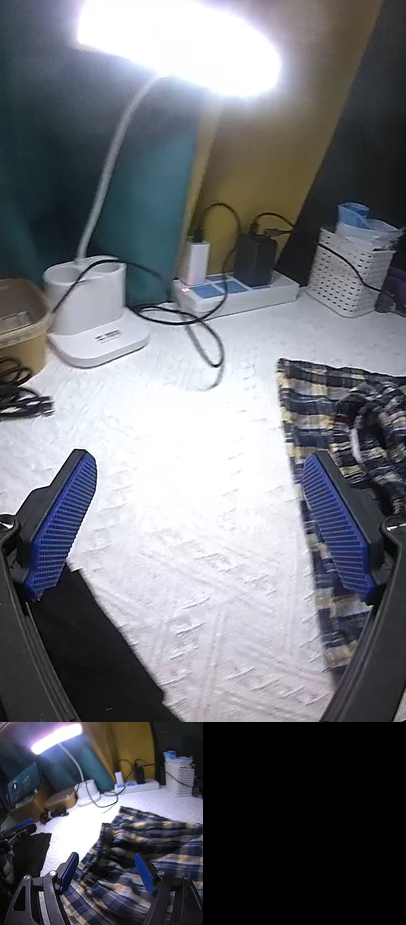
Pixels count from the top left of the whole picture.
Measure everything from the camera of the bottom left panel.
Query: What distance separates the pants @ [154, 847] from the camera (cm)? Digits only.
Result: 13.1
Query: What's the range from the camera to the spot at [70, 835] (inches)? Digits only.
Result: 11.4
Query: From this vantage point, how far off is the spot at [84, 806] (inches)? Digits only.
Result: 15.3
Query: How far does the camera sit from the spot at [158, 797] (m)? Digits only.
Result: 0.294
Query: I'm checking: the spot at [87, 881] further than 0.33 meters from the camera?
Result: No
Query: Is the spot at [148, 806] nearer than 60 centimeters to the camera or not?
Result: Yes
